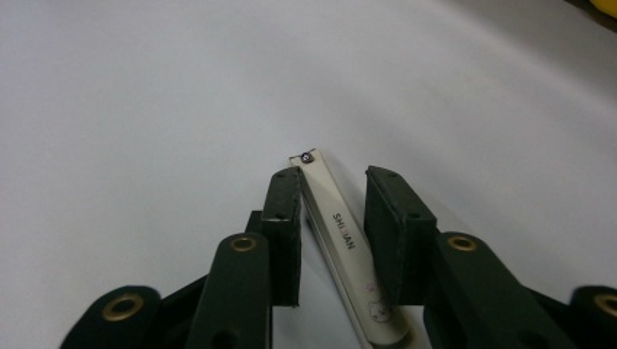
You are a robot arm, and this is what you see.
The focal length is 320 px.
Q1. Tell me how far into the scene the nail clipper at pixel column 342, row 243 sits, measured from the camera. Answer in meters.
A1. It's 0.085 meters away.

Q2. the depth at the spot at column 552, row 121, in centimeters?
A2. Looks like 12.4 centimeters.

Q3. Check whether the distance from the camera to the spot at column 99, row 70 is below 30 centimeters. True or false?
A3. true

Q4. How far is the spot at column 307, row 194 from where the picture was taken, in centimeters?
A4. Maybe 9.5 centimeters.

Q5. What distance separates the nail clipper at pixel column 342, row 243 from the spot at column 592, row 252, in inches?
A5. 3.2 inches or so.

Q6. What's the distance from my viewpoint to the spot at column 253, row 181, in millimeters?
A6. It's about 116 millimeters away.

